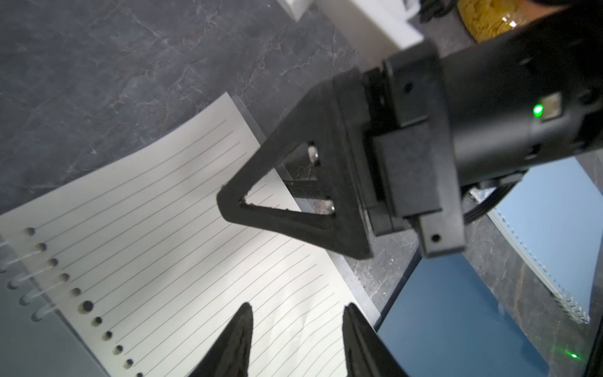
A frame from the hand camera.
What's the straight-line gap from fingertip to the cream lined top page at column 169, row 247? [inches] 3.8 in
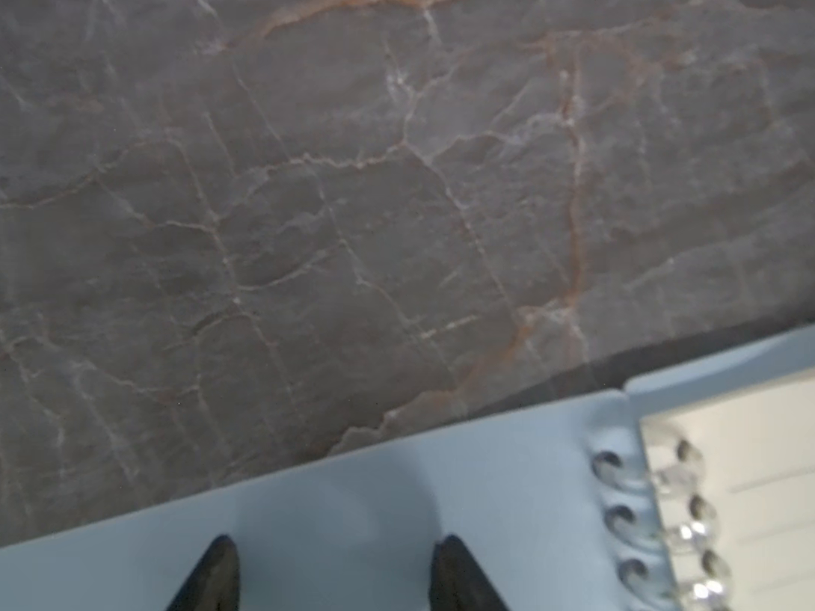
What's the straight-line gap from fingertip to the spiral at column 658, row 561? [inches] 2.4 in
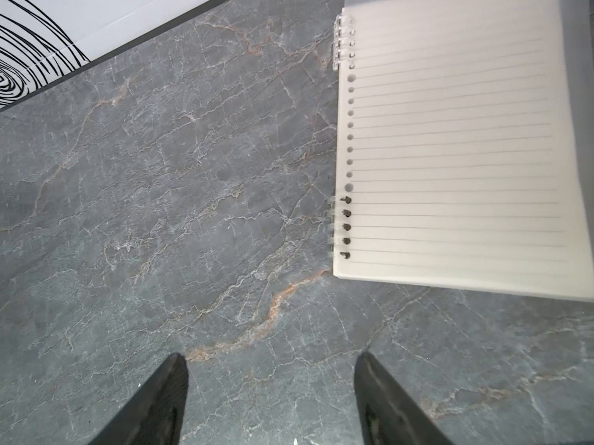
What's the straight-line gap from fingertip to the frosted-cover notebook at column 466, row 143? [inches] 7.3 in
